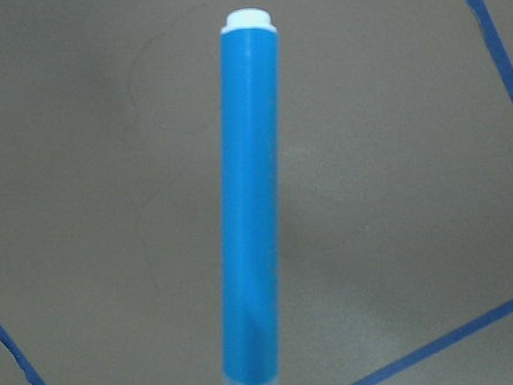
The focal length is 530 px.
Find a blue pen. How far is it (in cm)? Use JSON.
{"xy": [247, 35], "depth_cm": 11.9}
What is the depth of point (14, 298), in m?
0.379
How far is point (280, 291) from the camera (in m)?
0.386
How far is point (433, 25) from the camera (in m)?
0.346
